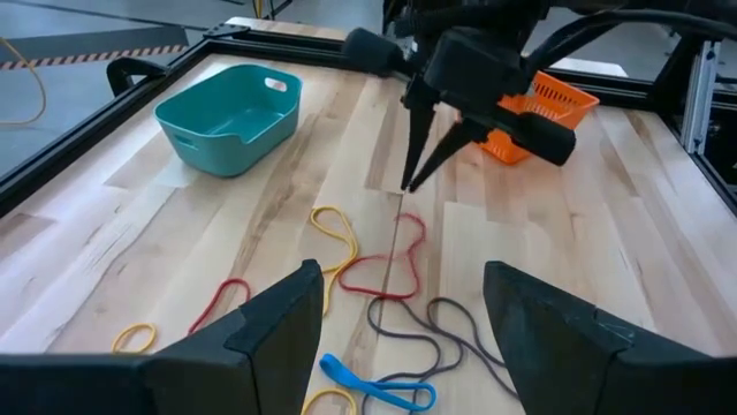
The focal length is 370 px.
Assuming x increases rightward, does the teal basket at 228,119 have a larger x-coordinate than the image's centre pixel?
A. yes
B. no
B
Pushing it toward the image centre, which direction does the teal basket at 228,119 go: left or right?
A. left
B. right
B
If a printed copy of the photo were rotated by 180 degrees once, where would the orange basket at 561,103 be, right or left?
A. right
B. left
B
